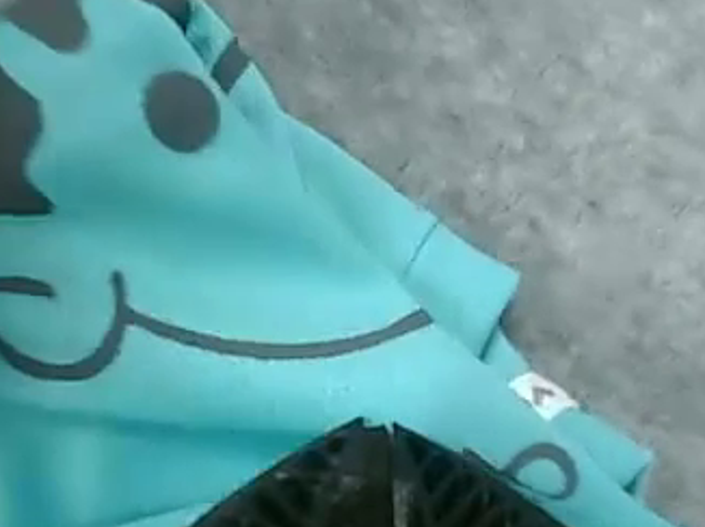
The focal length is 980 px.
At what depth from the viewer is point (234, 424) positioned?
14.5 cm

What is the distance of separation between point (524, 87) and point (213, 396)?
8.5cm

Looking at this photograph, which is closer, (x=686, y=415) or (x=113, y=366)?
(x=113, y=366)

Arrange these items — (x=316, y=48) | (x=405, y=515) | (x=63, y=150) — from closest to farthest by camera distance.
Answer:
(x=405, y=515)
(x=63, y=150)
(x=316, y=48)

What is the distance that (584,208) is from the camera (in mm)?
188

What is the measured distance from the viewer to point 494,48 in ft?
0.61

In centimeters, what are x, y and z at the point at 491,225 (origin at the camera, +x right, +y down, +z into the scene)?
(2.7, -0.7, 18.7)

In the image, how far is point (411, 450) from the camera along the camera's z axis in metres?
0.12

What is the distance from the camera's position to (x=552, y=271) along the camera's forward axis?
0.618ft

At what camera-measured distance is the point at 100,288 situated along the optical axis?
14.7cm

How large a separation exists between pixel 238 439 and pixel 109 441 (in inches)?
0.78

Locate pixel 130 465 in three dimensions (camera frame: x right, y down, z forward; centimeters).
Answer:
(-3.3, 3.0, 15.0)

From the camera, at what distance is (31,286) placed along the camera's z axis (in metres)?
0.15

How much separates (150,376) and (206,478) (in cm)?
1.7

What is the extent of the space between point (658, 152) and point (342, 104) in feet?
0.20

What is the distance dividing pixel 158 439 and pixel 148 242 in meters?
0.03

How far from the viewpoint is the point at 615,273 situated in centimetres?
19.0

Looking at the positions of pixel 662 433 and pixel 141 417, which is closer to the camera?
pixel 141 417

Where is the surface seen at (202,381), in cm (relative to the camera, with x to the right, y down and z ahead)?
(-2.2, 1.7, 14.5)

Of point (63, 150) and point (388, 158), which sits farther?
point (388, 158)

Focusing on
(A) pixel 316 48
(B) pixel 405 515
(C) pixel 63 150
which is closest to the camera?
(B) pixel 405 515

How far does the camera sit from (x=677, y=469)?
192 millimetres
